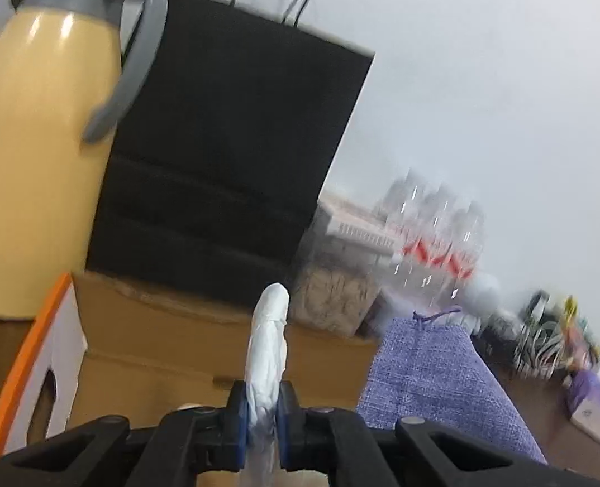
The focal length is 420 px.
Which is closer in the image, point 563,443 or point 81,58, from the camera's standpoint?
point 81,58

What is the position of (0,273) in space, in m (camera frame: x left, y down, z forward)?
(0.231, 0.017, 0.264)

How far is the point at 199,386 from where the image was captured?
1.022 feet

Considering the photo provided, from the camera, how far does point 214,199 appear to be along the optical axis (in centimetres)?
44.0

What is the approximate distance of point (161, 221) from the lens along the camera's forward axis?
433 mm

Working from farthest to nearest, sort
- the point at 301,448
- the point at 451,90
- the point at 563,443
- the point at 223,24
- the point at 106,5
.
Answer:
the point at 451,90, the point at 563,443, the point at 223,24, the point at 106,5, the point at 301,448

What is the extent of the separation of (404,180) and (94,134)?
443 mm

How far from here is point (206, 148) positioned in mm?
425

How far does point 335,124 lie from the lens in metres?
0.435

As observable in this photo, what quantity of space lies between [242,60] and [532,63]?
0.499 meters

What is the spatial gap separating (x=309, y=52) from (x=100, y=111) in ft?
0.787

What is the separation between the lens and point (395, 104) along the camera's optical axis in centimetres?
56.2

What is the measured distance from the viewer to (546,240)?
0.708 m

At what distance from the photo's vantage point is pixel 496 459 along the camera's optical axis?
0.245 ft

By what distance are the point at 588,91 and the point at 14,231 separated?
2.930ft

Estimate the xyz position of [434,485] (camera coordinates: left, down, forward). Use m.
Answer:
(-0.027, 0.045, 0.067)

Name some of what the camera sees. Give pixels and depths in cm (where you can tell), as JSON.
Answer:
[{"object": "black paper bag", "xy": [232, 161], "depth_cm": 43.4}, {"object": "yellow thermos jug", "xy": [37, 161], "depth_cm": 25.3}, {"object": "pouch", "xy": [433, 390]}, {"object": "white plastic bag", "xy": [267, 356], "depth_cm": 13.0}, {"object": "box", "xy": [165, 345], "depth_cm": 30.3}]

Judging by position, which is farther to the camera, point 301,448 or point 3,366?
point 3,366
